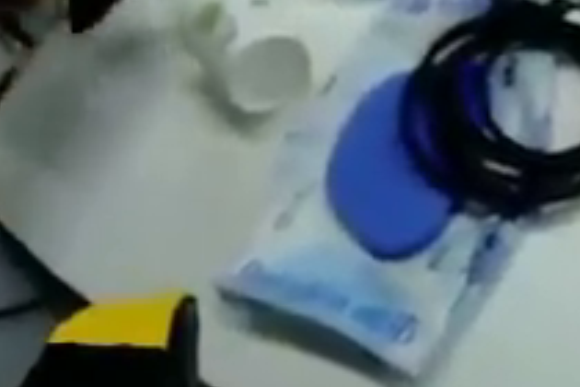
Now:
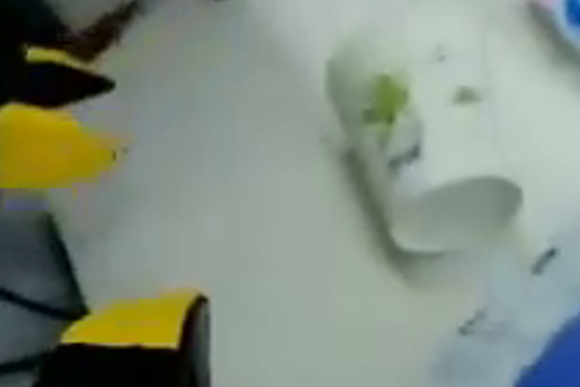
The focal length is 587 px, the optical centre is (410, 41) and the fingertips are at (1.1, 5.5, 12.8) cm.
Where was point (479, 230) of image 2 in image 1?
[289, 88]
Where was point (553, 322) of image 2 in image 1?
[341, 117]
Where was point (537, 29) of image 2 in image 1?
out of view
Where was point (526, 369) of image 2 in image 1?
[332, 150]
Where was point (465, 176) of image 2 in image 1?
[266, 36]
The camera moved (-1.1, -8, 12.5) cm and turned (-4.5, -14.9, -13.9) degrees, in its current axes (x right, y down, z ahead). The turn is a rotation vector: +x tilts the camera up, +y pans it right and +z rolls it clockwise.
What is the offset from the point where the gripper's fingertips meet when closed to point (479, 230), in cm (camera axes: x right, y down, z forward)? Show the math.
Match in image 1: (289, 88)
Lens distortion: small
Without the rotation = (289, 88) rotated by (4.5, 14.9, 13.9) degrees = (440, 30)
Shift in y = 30 - 230 = -200 px
Pixels from centre = 30 - 41 = -11 px
Depth = (focal length * move down - pixels from centre * move ahead) / shift = (587 * (-8) - (-11) * 12.5) / (-200) = (-4696 - (-137.5)) / (-200) = -4558.5 / (-200) = 22.8 cm
Right of the camera: about 2.8 cm
Down from the camera: about 7.7 cm
Offset = (right, down, depth) - fingertips = (2.8, 7.7, 22.8) - (1.1, 5.5, 12.8) = (1.7, 2.2, 10.0) cm
Would closing now pinch that exact spot? no
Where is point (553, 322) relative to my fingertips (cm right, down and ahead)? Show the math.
Match in image 1: (341, 117)
Lens distortion: too large to triangulate
Estimated depth: about 18.1 cm
Right of the camera: about 4.9 cm
Down from the camera: about 9.6 cm
Offset = (right, down, depth) - fingertips = (4.9, 9.6, 18.1) - (1.1, 5.5, 12.8) = (3.8, 4.1, 5.3) cm
Would closing now pinch that exact spot? no
